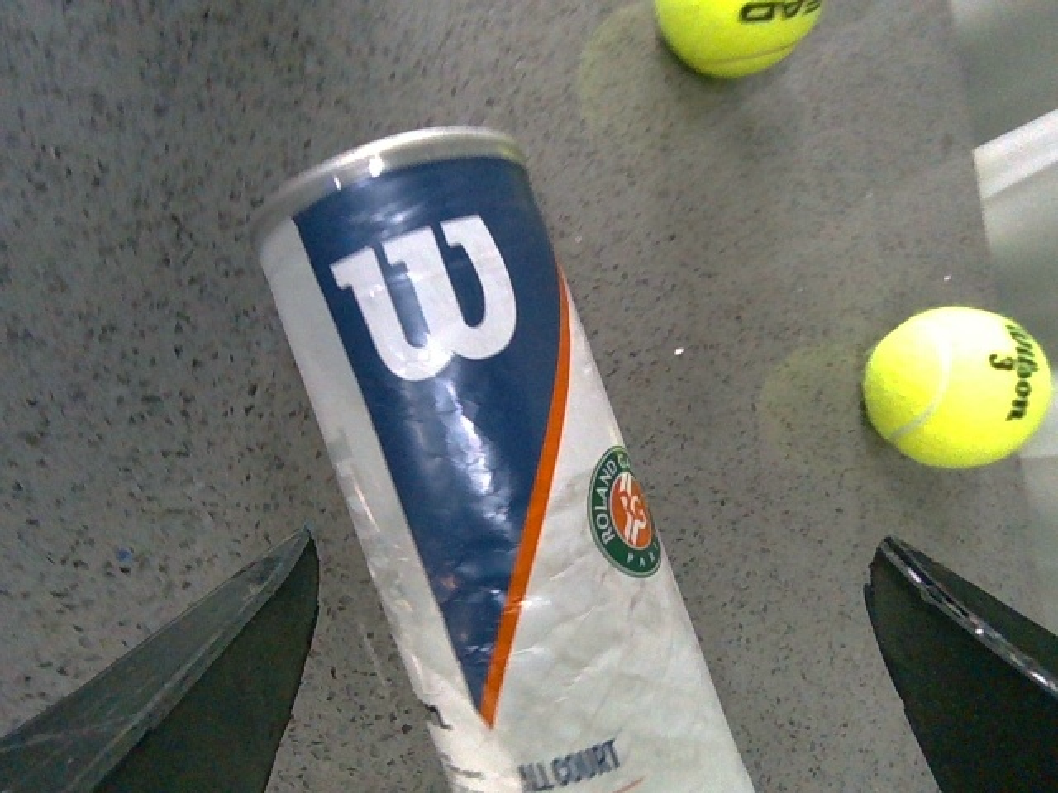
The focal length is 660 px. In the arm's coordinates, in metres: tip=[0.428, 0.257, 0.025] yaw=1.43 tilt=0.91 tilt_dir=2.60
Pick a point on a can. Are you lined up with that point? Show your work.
Can: pixel (534, 607)
Where the gripper would land, going straight down: (496, 560)
Gap right in the image ≈ 0.008 m
Gap up in the image ≈ -0.009 m
Image right, in the arm's axes = (cos(yaw), sin(yaw)) = (cos(1.43), sin(1.43)) = (0.140, 0.990)
Image up, in the arm's axes = (-sin(yaw), cos(yaw)) = (-0.990, 0.140)
Move = gap right × image right + gap up × image up = 0.008 × (0.140, 0.990) + (-0.009) × (-0.990, 0.140) = (0.010, 0.007) m
Goal = tip + move = (0.428, 0.257) + (0.010, 0.007) = (0.438, 0.264) m
Distance to move = √(0.010² + 0.007²) = 0.012 m
Lined up (within 0.02 m)? 0.012 < 0.02, so yes
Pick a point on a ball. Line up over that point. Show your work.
Ball: pixel (956, 384)
Where the gripper would land, going straight down: (496, 560)
Gap right in the image ≈ 0.210 m
Gap up in the image ≈ 0.077 m
Image right, in the arm's axes = (cos(yaw), sin(yaw)) = (cos(1.43), sin(1.43)) = (0.140, 0.990)
Image up, in the arm's axes = (-sin(yaw), cos(yaw)) = (-0.990, 0.140)
Move = gap right × image right + gap up × image up = 0.210 × (0.140, 0.990) + 0.077 × (-0.990, 0.140) = (-0.047, 0.219) m
Goal = tip + move = (0.428, 0.257) + (-0.047, 0.219) = (0.381, 0.476) m
Distance to move = √((-0.047)² + 0.219²) = 0.224 m
Lined up before the move (within 0.02 m)? 0.224 ≥ 0.02, so no
